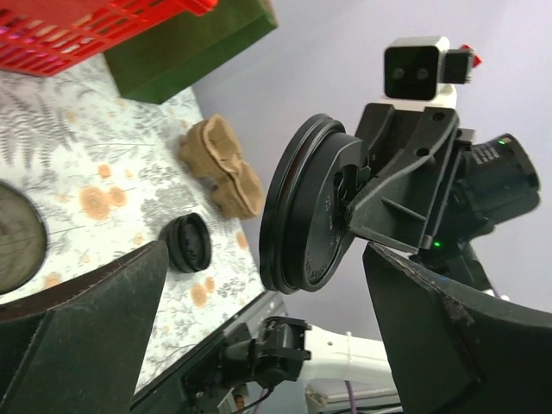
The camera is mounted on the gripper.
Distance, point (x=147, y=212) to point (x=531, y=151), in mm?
677 mm
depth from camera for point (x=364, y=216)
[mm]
181 mm
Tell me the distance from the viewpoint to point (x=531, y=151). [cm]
60.7 cm
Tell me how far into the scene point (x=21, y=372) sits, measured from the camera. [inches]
2.5 in
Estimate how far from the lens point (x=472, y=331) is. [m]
0.072 m
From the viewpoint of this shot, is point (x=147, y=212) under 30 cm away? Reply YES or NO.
NO
